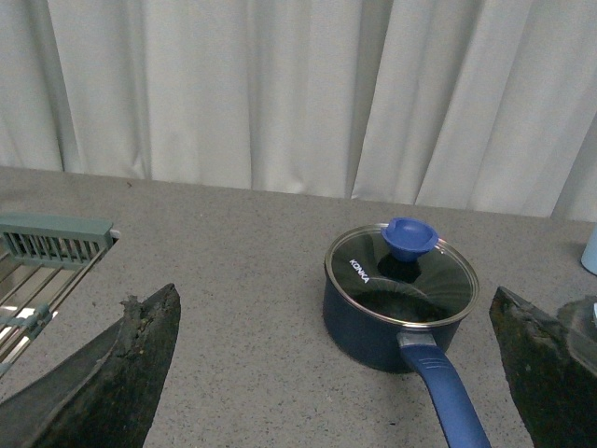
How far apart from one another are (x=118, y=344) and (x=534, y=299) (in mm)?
586

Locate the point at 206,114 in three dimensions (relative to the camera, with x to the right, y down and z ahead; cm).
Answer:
(-16.2, -20.4, 65.7)

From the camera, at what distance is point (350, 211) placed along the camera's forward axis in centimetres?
68.8

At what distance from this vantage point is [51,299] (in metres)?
0.54

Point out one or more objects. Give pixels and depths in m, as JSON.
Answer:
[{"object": "pot", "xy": [368, 335], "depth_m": 0.375}, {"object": "green-gray rack", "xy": [56, 241], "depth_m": 0.606}]

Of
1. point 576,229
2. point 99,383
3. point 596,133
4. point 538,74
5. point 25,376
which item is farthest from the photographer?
point 576,229

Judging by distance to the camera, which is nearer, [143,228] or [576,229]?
[143,228]

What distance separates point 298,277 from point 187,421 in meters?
0.23

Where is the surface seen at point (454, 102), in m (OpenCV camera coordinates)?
(0.250, -0.204, 0.592)

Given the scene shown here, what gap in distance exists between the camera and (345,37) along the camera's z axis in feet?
1.85

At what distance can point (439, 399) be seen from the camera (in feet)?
0.90

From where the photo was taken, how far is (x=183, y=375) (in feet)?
1.26

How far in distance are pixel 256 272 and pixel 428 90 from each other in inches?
16.16

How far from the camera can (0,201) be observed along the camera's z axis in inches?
25.78

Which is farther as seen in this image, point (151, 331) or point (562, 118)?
point (562, 118)

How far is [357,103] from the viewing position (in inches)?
24.87

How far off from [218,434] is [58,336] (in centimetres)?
22.8

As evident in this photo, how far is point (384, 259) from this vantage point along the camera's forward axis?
0.43 meters
